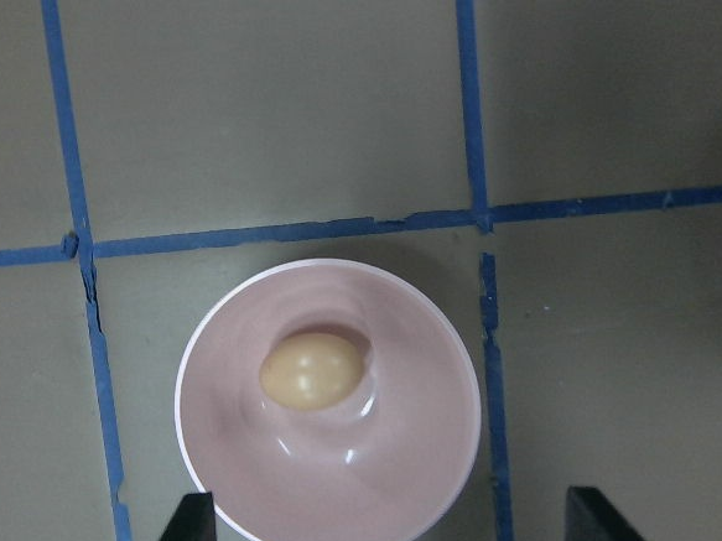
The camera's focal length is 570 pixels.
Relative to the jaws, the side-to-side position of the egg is thirty millimetres to the left.
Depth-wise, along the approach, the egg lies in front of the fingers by one hundred fifty millimetres.
